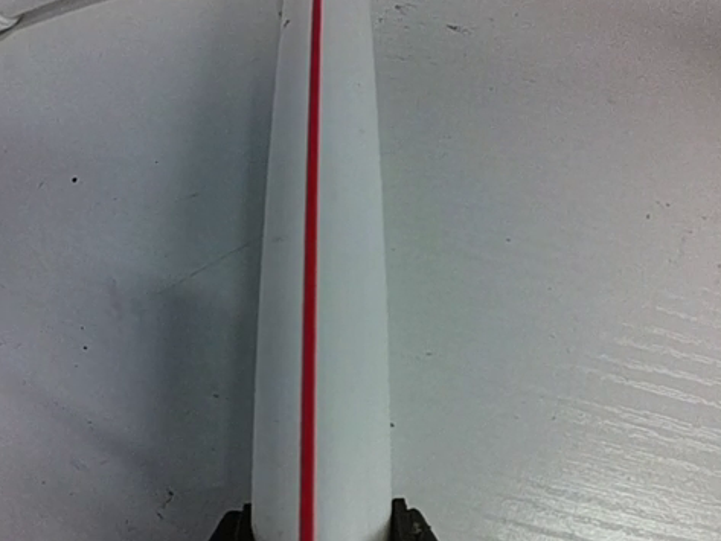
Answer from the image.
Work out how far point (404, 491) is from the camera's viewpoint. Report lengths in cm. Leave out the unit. 10.0
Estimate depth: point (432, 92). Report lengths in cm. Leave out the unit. 13.9
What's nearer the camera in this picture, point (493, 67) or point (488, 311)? point (488, 311)
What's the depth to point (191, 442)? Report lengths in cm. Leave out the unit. 10.8
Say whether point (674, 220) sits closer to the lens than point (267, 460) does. no
